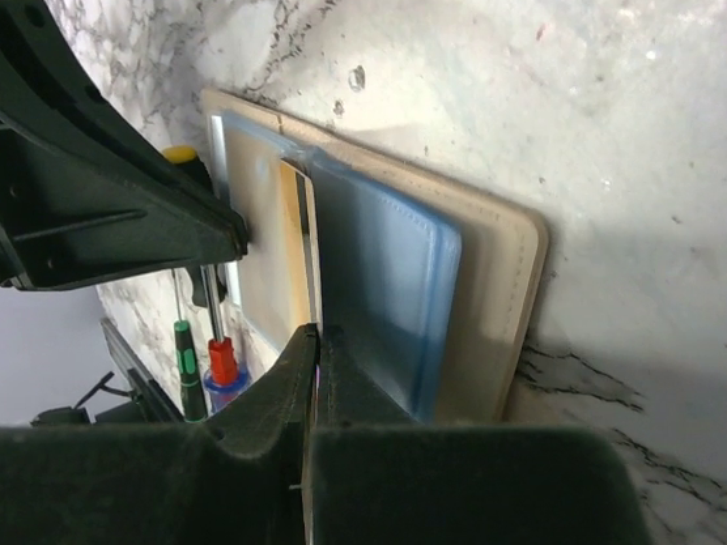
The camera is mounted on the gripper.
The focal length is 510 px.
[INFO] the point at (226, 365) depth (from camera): 269mm
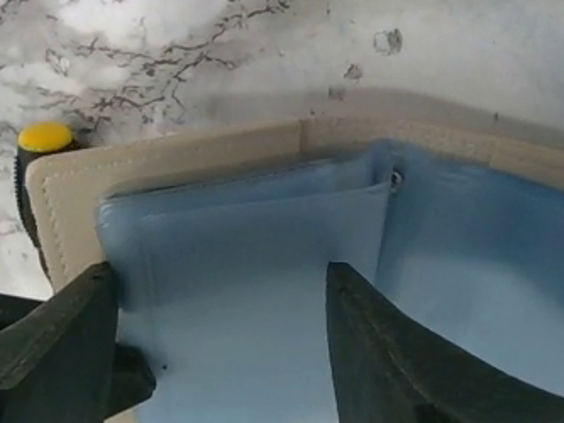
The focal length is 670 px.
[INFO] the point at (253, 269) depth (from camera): 150mm
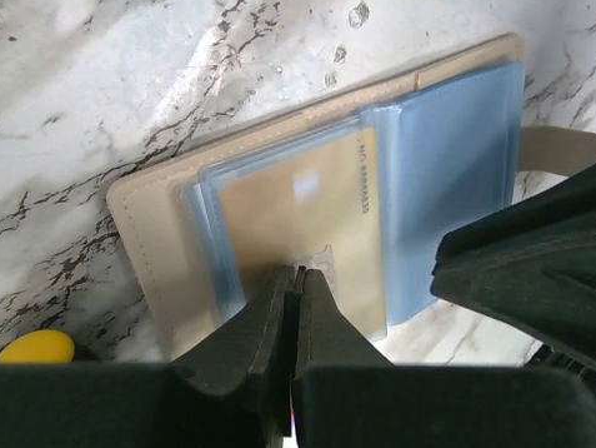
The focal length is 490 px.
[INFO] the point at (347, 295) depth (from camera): 176mm
